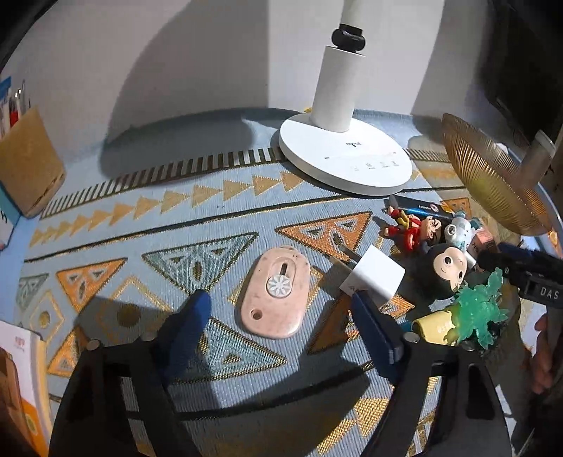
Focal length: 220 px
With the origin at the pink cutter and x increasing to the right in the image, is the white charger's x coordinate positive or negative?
positive
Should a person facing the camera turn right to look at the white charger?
no
